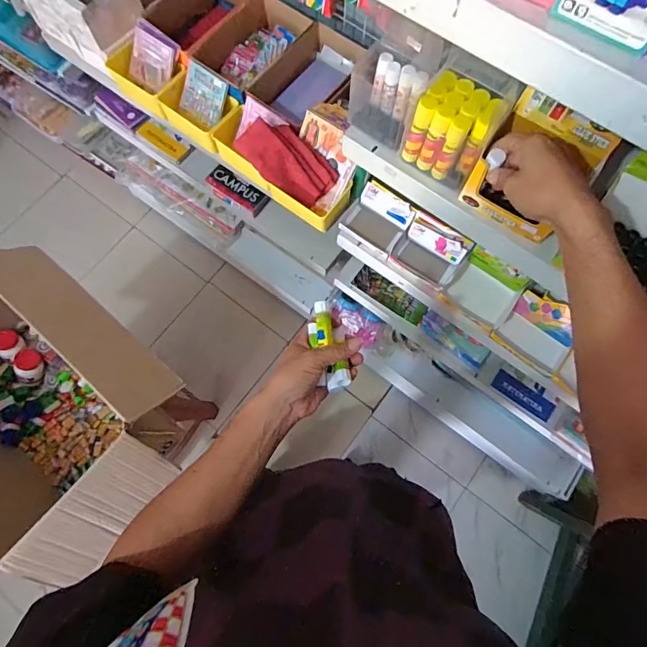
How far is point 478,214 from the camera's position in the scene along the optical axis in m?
0.566

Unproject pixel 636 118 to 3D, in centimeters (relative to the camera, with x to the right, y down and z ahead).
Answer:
(25.9, -16.9, 34.2)

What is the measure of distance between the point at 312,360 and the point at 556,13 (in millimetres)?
394

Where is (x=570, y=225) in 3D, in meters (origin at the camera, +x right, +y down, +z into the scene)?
(0.237, -0.094, 0.396)

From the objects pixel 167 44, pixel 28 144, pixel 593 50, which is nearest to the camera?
pixel 593 50

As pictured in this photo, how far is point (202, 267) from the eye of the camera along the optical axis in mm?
1577

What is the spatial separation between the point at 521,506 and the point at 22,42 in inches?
82.08

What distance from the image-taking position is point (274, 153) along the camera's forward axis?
82.6 cm

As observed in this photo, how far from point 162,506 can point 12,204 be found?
1.818 m

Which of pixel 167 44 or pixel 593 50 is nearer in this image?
pixel 593 50

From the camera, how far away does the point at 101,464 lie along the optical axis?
674 mm

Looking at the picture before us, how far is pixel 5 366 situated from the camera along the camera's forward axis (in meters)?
0.995

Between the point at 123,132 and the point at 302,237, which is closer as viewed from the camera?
the point at 302,237

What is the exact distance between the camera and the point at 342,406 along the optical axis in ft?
4.873

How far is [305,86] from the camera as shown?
1.015 m

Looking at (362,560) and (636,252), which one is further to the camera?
(636,252)

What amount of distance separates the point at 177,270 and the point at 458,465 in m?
1.234

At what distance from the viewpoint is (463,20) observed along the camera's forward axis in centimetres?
36.6

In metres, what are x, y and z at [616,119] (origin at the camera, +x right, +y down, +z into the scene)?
(0.250, -0.174, 0.351)

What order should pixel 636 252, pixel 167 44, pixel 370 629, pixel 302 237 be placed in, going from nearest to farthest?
pixel 370 629, pixel 636 252, pixel 167 44, pixel 302 237

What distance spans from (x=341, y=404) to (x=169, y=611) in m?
1.207

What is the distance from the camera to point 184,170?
1209 millimetres

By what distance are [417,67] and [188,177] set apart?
34.67 inches
